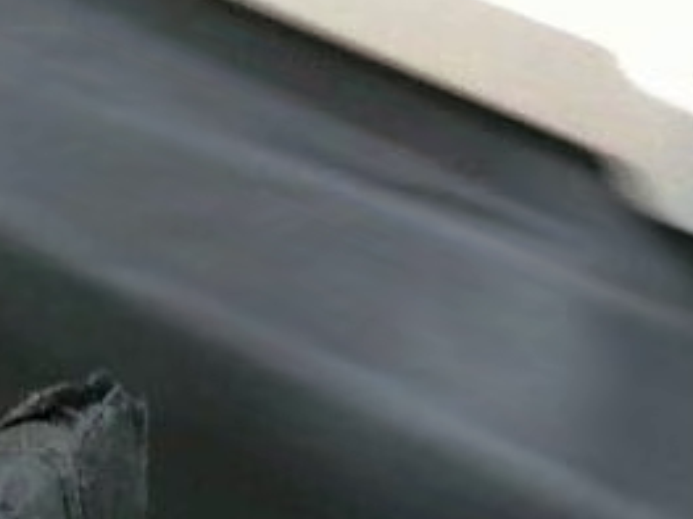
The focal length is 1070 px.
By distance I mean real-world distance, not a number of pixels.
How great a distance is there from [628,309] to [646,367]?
0.018 meters

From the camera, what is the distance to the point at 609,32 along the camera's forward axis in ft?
0.841

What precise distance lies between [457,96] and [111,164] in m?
0.094

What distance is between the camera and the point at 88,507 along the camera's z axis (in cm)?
8.7

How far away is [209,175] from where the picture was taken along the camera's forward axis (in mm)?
253

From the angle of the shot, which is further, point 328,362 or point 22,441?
point 328,362

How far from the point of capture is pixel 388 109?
0.923ft

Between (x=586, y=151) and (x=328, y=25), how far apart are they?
0.277 feet

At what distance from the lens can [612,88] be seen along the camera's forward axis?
0.818ft

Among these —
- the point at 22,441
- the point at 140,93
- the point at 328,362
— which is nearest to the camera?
the point at 22,441

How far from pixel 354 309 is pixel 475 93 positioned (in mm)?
89

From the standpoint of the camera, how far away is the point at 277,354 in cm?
20.4

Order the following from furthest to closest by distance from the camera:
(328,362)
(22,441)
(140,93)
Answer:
(140,93), (328,362), (22,441)

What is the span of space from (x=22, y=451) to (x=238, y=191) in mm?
168

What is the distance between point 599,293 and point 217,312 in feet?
0.262

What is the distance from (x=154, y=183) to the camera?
0.819 feet

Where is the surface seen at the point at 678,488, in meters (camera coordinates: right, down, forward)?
(0.058, 0.040, 0.180)

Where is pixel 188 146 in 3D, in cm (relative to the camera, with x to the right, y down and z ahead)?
(-3.8, -2.7, 26.4)

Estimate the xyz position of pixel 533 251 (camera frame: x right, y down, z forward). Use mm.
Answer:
(42, -2, 233)

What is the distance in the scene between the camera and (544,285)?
0.224 m

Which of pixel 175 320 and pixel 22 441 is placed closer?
pixel 22 441

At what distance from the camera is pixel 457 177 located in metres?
0.256

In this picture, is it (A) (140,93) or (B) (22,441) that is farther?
(A) (140,93)
